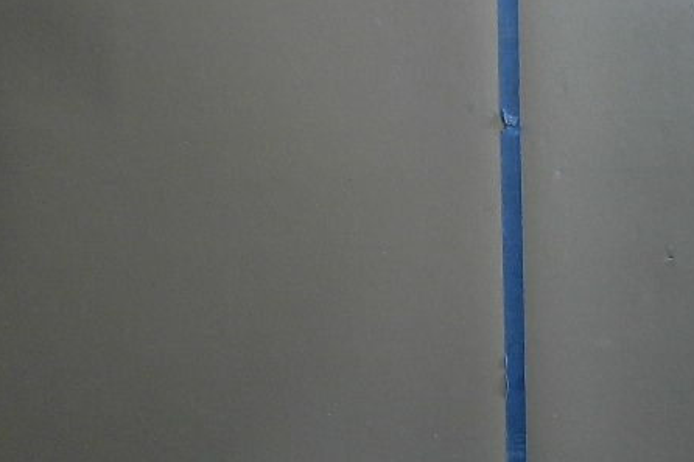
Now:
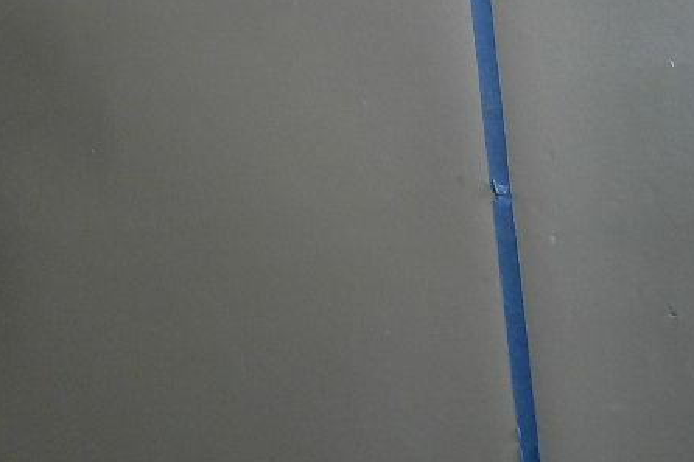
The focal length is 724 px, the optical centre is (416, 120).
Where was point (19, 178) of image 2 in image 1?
[19, 71]
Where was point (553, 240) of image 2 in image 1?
[557, 175]
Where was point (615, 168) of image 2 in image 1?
[627, 108]
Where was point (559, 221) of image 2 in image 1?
[565, 157]
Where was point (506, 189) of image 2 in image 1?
[515, 120]
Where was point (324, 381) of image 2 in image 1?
[318, 298]
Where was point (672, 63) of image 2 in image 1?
out of view
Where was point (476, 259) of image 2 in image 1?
[479, 188]
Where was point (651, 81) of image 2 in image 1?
[672, 22]
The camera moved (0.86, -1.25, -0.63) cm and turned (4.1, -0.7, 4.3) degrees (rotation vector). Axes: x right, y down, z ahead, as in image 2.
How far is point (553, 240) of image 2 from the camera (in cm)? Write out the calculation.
In image 1: (557, 175)
Lens distortion: small
Corrected for the turn = (557, 175) rotated by (-4.1, 0.7, -4.3) degrees = (573, 216)
Parallax in y = 216 - 240 = -24 px
Pixels from centre = 216 - 120 = 96 px
Depth = (focal length * move down - pixels from centre * move ahead) / parallax = (724 * (-1.25) - 96 * (-0.63)) / (-24) = (-905 - (-60.48)) / (-24) = -844.52 / (-24) = 35.2 cm
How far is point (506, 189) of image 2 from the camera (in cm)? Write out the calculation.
In image 1: (515, 120)
Lens distortion: small
Corrected for the turn = (515, 120) rotated by (-4.1, 0.7, -4.3) degrees = (526, 164)
Parallax in y = 164 - 189 = -25 px
Pixels from centre = 164 - 120 = 44 px
Depth = (focal length * move down - pixels from centre * move ahead) / parallax = (724 * (-1.25) - 44 * (-0.63)) / (-25) = (-905 - (-27.72)) / (-25) = -877.28 / (-25) = 35.1 cm
